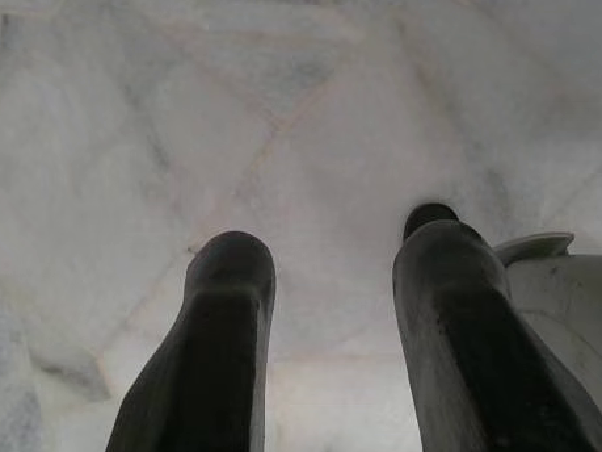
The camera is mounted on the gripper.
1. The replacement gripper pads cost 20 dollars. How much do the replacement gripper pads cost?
20 dollars
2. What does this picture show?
Two dark gripper fingers point over a pale, marble-like floor, with a small dark object by the right finger and part of a light grey object at the right edge.
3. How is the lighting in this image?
The lighting is fairly dim and soft, with a brighter patch of floor near the bottom centre.
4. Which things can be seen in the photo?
A pale stone-like floor, two dark gripper fingers, a small dark rounded object and part of a light grey object are in view.
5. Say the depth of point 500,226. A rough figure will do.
23 inches
